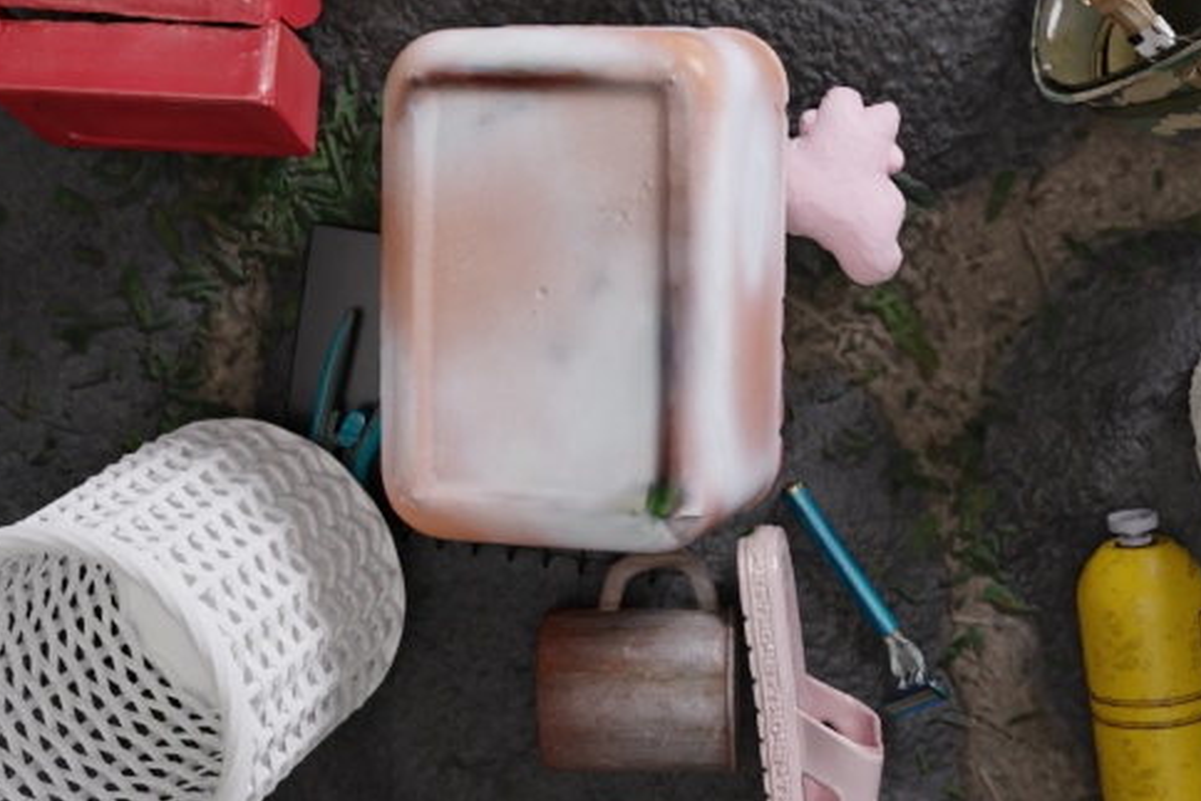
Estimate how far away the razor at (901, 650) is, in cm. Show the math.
Edge pixels: (785, 491), (936, 708)
Real size parallel to the image plane ≈ 14.5 cm
Apparent size = √((936 − 785)² + (708 − 491)²) = 264 px
Focal length ≈ 2280 px
Distance from the camera = focal length × real size ÷ apparent size = 2280 × 14.5 ÷ 264 = 125.2 cm
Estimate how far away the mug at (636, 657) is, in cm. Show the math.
Edge pixels: (637, 554), (637, 773)
Real size parallel to the image plane ≈ 11.8 cm
Apparent size = 773 − 554 = 219 px
Distance from the camera = focal length × real size ÷ apparent size = 2280 × 11.8 ÷ 219 = 122.8 cm
